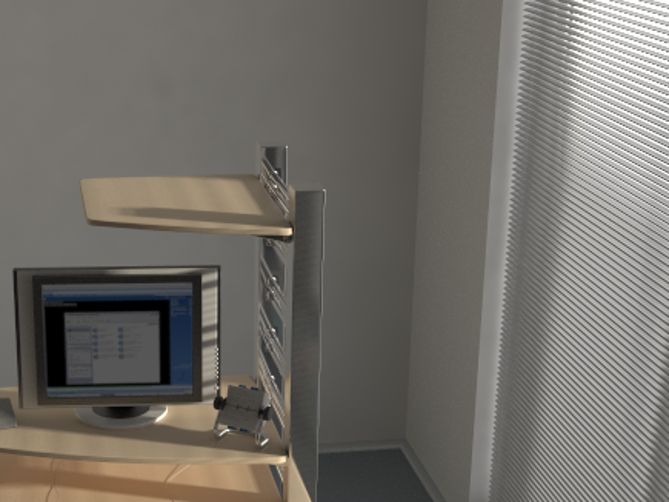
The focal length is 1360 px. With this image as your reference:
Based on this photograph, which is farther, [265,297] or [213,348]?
[265,297]

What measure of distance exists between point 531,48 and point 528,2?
0.46 feet

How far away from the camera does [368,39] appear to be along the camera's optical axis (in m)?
5.03

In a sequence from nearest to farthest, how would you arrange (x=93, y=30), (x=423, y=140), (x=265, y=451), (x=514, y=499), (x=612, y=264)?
1. (x=265, y=451)
2. (x=612, y=264)
3. (x=514, y=499)
4. (x=93, y=30)
5. (x=423, y=140)

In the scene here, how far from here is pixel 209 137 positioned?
16.4 ft

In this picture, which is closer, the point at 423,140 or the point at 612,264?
the point at 612,264

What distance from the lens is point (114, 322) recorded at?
3.42 m

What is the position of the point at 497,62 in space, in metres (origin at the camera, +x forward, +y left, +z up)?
(4.33, -0.51, 0.59)

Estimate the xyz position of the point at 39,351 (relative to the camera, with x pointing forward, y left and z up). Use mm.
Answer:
(3414, 748, -255)

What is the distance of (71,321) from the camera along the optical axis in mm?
3407

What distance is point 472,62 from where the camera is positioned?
15.0 ft

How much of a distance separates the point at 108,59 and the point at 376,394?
1.70 meters

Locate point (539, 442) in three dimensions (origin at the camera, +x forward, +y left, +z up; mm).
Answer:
(4260, -634, -595)

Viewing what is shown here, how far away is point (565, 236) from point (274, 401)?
991mm

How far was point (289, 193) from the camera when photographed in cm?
322

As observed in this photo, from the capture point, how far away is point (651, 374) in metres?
3.48

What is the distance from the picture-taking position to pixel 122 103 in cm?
489

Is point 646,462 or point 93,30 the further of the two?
point 93,30

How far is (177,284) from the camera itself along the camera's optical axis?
3.42m

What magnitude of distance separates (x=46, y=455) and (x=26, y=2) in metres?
1.98

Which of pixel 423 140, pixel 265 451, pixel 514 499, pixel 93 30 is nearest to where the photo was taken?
pixel 265 451

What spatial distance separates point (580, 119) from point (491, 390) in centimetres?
116

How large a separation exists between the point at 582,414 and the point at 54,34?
7.39 ft
